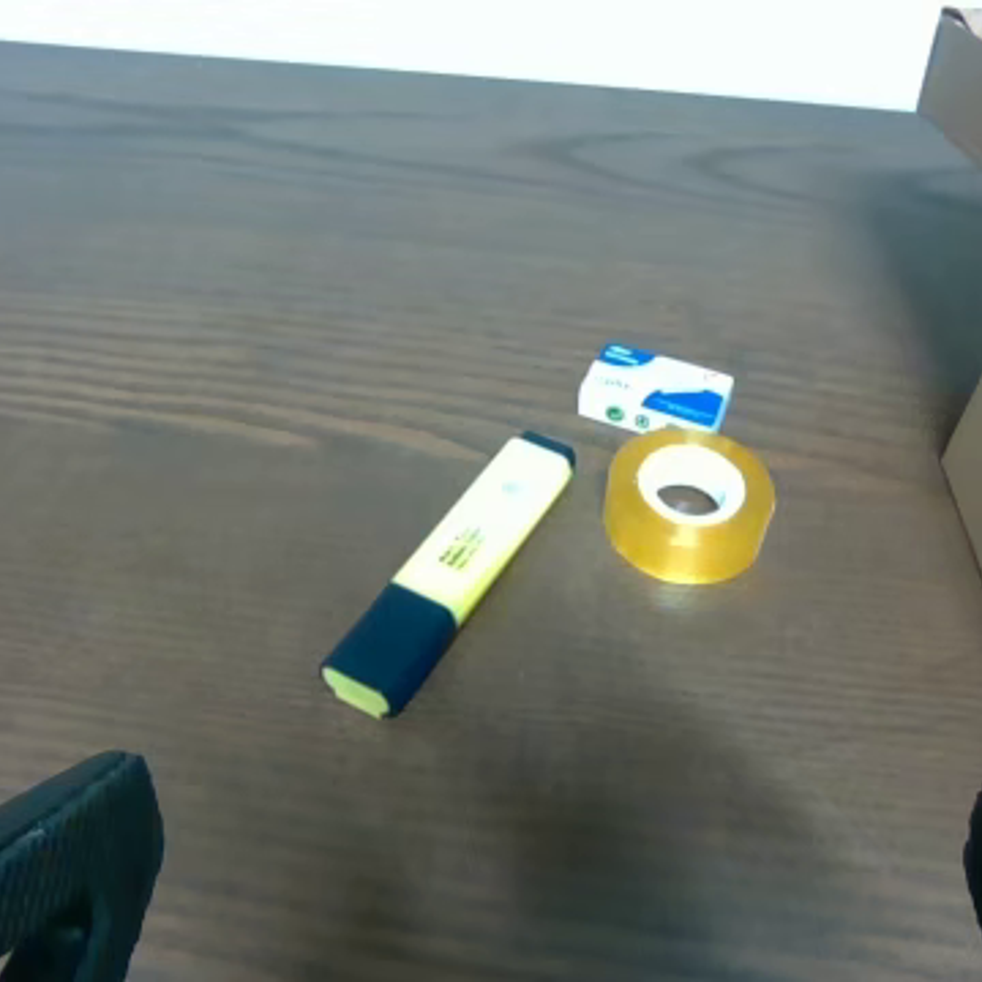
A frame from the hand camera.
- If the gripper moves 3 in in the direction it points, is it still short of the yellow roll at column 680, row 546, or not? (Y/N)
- Y
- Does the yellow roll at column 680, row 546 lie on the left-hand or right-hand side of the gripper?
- right
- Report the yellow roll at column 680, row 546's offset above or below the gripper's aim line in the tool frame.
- down: 2.6 in
